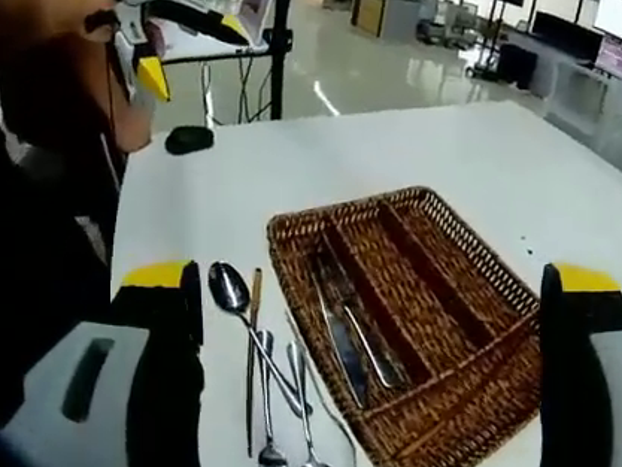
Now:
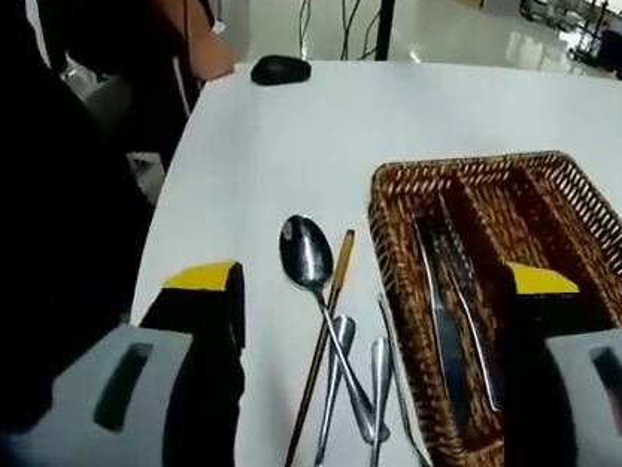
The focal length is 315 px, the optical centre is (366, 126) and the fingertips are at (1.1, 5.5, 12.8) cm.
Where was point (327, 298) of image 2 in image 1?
[249, 319]
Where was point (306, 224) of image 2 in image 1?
[225, 267]
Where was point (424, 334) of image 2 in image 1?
[314, 332]
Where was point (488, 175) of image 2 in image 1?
[360, 213]
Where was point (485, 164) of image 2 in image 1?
[355, 206]
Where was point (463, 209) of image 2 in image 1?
[338, 243]
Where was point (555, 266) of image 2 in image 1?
[425, 277]
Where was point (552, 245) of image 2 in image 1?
[419, 261]
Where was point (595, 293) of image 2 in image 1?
[455, 294]
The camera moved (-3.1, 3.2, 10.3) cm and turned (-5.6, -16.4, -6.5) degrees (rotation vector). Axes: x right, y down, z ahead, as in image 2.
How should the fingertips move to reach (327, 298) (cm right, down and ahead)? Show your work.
Same point in image 1: (249, 319)
Lens distortion: too large to triangulate
Depth ≈ 22.7 cm
Right of the camera ≈ -3.2 cm
Down from the camera ≈ 14.0 cm
From the fingertips = (right, down, depth) - fingertips = (-3.2, 14.0, 22.7) - (1.1, 5.5, 12.8) = (-4.3, 8.5, 9.9) cm
Between the fingers? no
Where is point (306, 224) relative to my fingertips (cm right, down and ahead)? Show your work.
Same point in image 1: (225, 267)
Lens distortion: too large to triangulate
Depth ≈ 25.5 cm
Right of the camera ≈ -5.1 cm
Down from the camera ≈ 8.3 cm
From the fingertips = (right, down, depth) - fingertips = (-5.1, 8.3, 25.5) - (1.1, 5.5, 12.8) = (-6.2, 2.8, 12.7) cm
Between the fingers? no
